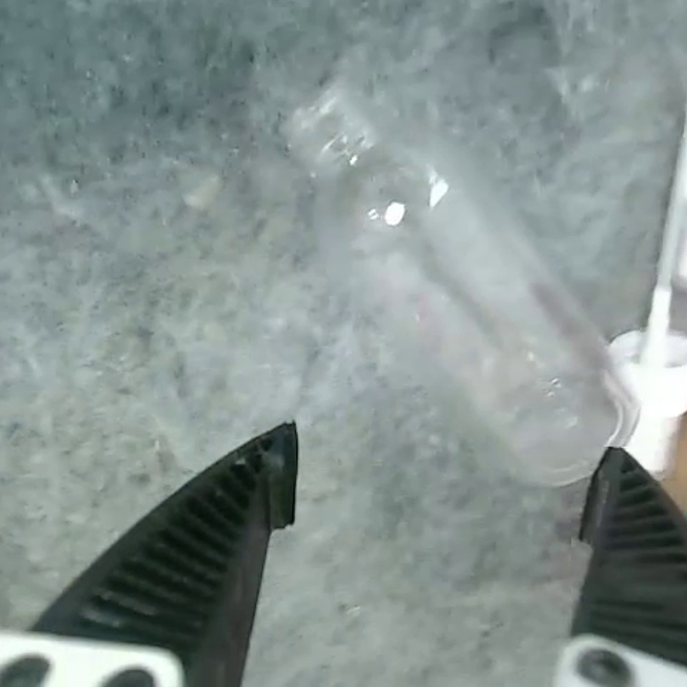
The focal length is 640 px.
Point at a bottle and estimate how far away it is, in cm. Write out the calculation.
Pixel: (430, 251)
Opposite edges: (393, 332), (517, 232)
Size in the image = √((517 − 393)² + (332 − 232)²) = 159 px
True size ≈ 4.5 cm
Distance = focal length × true size / size in the image = 640 × 4.5 / 159 = 18.1 cm
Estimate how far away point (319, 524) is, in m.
0.210
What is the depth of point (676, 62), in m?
0.170
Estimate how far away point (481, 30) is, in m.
0.161
